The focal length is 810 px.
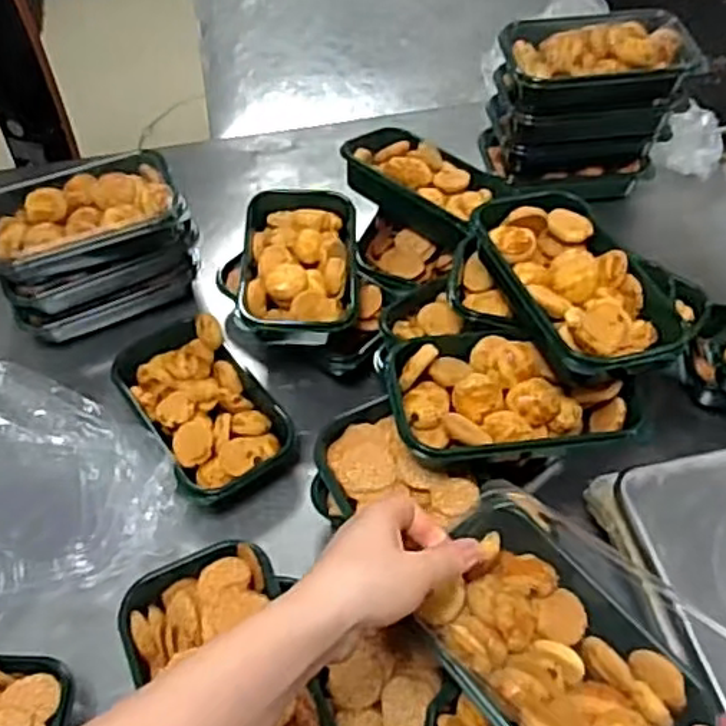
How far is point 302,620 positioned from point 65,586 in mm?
352

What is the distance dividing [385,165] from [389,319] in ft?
0.611

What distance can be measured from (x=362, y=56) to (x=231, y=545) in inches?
32.94

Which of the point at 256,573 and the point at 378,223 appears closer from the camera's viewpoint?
the point at 256,573

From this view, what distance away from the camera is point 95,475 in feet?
2.426

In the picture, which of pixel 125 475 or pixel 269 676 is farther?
pixel 125 475

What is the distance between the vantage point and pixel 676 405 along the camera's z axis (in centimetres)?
80.9

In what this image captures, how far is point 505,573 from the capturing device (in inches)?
21.64

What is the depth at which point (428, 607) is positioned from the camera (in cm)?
52.8

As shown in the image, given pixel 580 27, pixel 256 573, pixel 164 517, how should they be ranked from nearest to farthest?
pixel 256 573 < pixel 164 517 < pixel 580 27

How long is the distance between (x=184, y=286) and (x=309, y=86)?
43.1 centimetres

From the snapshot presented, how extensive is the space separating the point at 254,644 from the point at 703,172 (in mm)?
826

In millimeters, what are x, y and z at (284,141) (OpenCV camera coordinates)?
(-103, -292, 1049)

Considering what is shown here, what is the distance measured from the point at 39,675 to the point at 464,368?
392 millimetres

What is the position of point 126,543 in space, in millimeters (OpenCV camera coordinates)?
(-204, 153, 701)

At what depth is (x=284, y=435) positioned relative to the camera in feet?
2.444

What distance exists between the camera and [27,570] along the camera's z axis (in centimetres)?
66.7

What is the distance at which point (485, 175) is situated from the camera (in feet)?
2.992

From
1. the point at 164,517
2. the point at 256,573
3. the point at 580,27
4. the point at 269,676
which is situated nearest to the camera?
the point at 269,676

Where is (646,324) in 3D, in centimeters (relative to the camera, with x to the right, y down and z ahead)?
(22.0, -3.1, 63.6)

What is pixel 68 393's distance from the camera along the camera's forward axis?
0.784m

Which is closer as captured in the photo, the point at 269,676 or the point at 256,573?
the point at 269,676

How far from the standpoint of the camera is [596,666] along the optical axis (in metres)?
0.512
